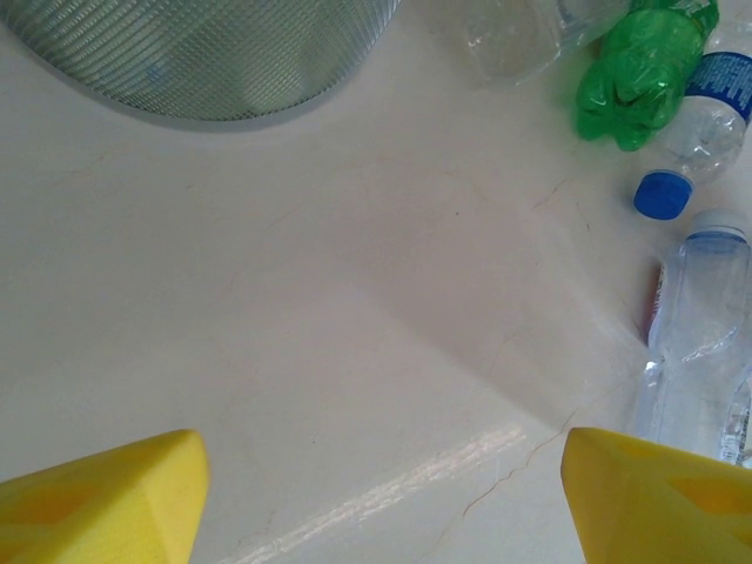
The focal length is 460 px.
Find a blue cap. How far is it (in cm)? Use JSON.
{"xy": [664, 190], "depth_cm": 29.3}
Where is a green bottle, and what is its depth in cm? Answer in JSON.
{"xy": [630, 93], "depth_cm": 27.6}
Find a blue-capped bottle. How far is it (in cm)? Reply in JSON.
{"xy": [698, 147], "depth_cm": 29.0}
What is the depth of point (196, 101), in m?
0.213
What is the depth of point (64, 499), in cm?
7.2
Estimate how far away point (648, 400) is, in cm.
30.6
